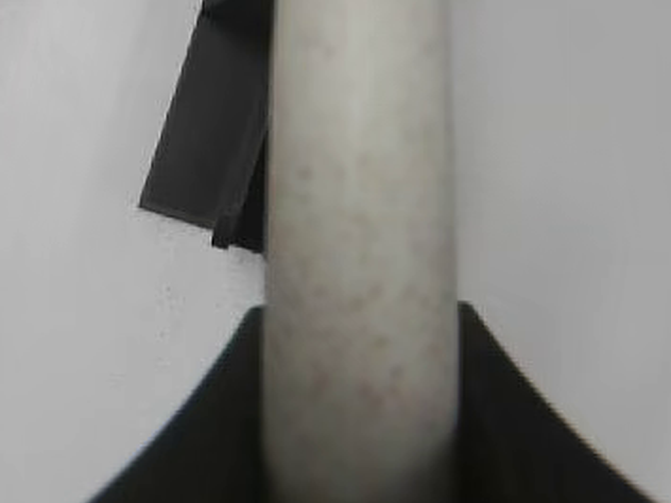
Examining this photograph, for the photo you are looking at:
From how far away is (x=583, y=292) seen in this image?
37.2 cm

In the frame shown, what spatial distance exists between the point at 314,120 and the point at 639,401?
1.067 feet

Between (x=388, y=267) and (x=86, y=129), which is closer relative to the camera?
(x=388, y=267)

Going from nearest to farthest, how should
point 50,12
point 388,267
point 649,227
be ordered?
point 388,267
point 50,12
point 649,227

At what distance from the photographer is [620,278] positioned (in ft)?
1.226

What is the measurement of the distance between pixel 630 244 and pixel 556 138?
53mm

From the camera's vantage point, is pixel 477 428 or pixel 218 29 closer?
pixel 477 428

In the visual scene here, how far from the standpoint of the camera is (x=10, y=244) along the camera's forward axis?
34.3 centimetres

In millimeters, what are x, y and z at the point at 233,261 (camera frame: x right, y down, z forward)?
(-39, 4, 354)

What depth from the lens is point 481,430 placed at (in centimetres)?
8.9

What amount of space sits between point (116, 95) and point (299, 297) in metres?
0.274

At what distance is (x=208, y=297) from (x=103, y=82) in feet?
0.292

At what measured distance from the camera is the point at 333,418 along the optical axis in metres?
0.088

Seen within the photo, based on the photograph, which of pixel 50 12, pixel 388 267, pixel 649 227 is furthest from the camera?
pixel 649 227

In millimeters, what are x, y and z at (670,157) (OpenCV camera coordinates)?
(136, -38, 372)

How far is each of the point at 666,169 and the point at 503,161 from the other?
0.068 m

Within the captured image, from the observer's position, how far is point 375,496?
88 millimetres

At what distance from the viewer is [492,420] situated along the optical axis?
89mm

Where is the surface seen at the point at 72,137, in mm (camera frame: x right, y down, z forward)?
(-96, -42, 343)

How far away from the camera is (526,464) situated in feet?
0.269

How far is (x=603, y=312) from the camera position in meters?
0.374

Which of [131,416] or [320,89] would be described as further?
[131,416]

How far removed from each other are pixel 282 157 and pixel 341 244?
1.1cm
